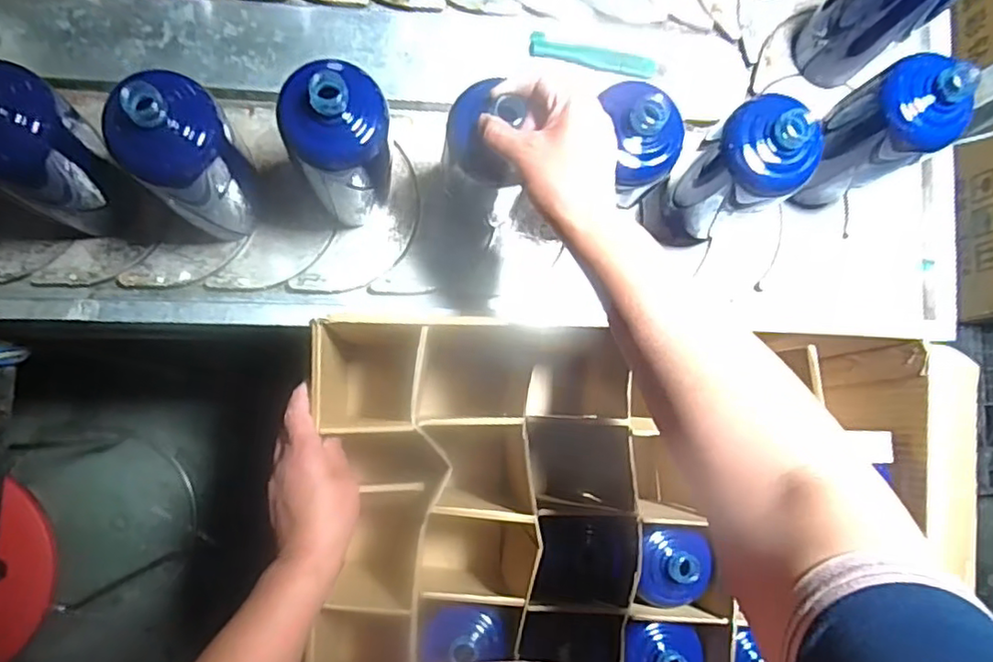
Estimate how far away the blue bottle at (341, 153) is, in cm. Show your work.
Edges: (343, 60), (343, 225)
Physical size ~ 13.7 cm
Size in the image = 225 - 60 = 165 px
Focal length ~ 620 px
Depth = focal length * physical size / size in the image = 620 * 13.7 / 165 = 51.5 cm
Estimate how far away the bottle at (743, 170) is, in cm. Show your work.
Edges: (668, 244), (807, 108)
Physical size ~ 17.5 cm
Size in the image = sqrt((807 - 668)**2 + (244 - 108)**2) = 194 px
Depth = focal length * physical size / size in the image = 620 * 17.5 / 194 = 55.9 cm
